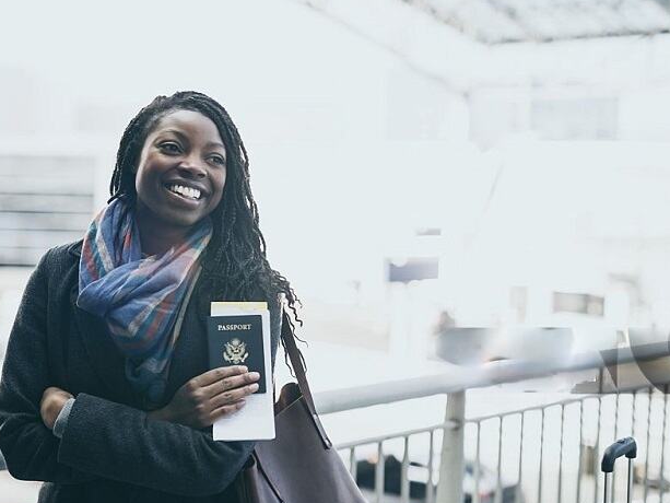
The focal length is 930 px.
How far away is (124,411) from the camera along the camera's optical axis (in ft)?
4.04

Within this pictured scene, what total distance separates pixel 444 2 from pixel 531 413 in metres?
9.79

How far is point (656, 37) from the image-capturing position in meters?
9.27

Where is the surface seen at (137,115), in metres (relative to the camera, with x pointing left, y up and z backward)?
(0.30, 0.20, -1.41)

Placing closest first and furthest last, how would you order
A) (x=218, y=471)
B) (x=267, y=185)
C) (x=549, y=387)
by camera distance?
(x=218, y=471), (x=267, y=185), (x=549, y=387)

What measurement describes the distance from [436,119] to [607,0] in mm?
7853

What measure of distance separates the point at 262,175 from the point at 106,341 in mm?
519

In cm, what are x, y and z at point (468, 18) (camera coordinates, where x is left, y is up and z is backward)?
(-162, 284, -1138)

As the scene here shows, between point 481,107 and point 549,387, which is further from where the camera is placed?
point 481,107

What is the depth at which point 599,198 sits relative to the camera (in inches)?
480

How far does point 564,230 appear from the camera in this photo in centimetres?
1400

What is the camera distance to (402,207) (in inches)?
767

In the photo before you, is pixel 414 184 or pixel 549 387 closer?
pixel 549 387

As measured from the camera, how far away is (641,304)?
10370mm

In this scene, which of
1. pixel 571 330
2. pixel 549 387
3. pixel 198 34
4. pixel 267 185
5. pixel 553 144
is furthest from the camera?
pixel 553 144

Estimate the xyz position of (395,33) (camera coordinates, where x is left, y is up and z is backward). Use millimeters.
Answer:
(-874, 3168, -13600)

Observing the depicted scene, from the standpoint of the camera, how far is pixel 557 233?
13.9 meters

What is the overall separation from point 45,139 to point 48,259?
69.7 feet

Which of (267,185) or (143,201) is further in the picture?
(267,185)

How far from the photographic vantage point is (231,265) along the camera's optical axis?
139 centimetres

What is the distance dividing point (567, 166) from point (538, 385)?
10970mm

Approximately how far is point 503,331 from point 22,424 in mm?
9513

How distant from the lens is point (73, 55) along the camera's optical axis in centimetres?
1728
